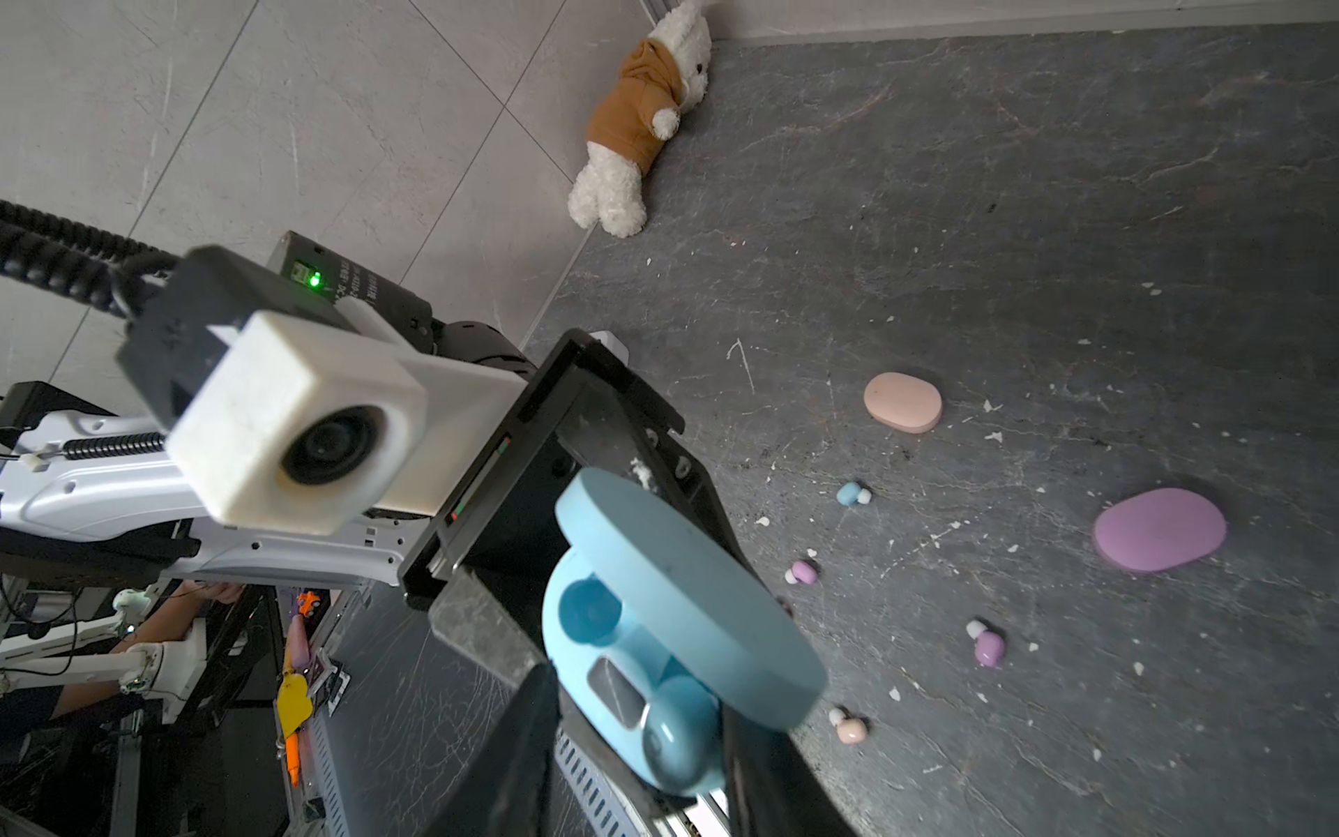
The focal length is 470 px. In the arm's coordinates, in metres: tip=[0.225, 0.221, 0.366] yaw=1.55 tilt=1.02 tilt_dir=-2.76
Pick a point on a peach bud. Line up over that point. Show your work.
Peach bud: at (851, 731)
Where the gripper would land: (662, 685)
Gap right in the image ≈ -0.028 m, ignoring height (the point only appears right of the landing spot because of the viewpoint)
Gap up in the image ≈ -0.045 m
Image right, in the arm's axes = (cos(yaw), sin(yaw)) = (cos(1.55), sin(1.55)) = (0.021, 1.000)
Image up, in the arm's axes = (-sin(yaw), cos(yaw)) = (-1.000, 0.021)
Move = gap right · image right + gap up · image up = -0.028 · (0.021, 1.000) + (-0.045) · (-1.000, 0.021) = (0.044, -0.029) m
New position = tip + move = (0.225, 0.221) + (0.044, -0.029) = (0.269, 0.192) m
Distance to move = √(0.044² + (-0.029)²) = 0.053 m
Lined up before moving (within 0.02 m)? 0.053 ≥ 0.02, so no
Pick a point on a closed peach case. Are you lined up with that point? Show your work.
Closed peach case: at (904, 402)
Where the gripper would land: (662, 685)
Gap right in the image ≈ 0.059 m
Gap up in the image ≈ 0.184 m
Image right, in the arm's axes = (cos(yaw), sin(yaw)) = (cos(1.55), sin(1.55)) = (0.021, 1.000)
Image up, in the arm's axes = (-sin(yaw), cos(yaw)) = (-1.000, 0.021)
Move = gap right · image right + gap up · image up = 0.059 · (0.021, 1.000) + 0.184 · (-1.000, 0.021) = (-0.183, 0.063) m
New position = tip + move = (0.225, 0.221) + (-0.183, 0.063) = (0.042, 0.284) m
Distance to move = √((-0.183)² + 0.063²) = 0.194 m
Lined up (within 0.02 m)? 0.194 ≥ 0.02, so no
